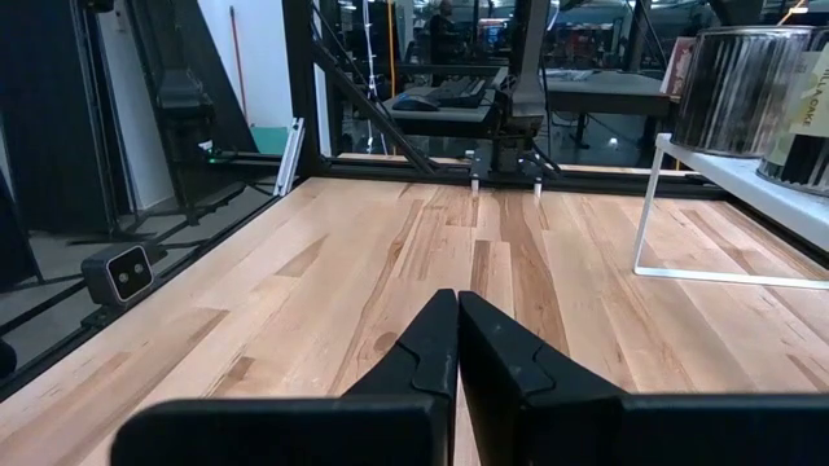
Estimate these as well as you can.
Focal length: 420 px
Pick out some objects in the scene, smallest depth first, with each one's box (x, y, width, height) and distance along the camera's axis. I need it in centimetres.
- white metal shelf: [633, 133, 196, 157], 22.3 cm
- silver metal can: [671, 26, 141, 132], 32.2 cm
- black desk: [547, 71, 124, 78], 99.3 cm

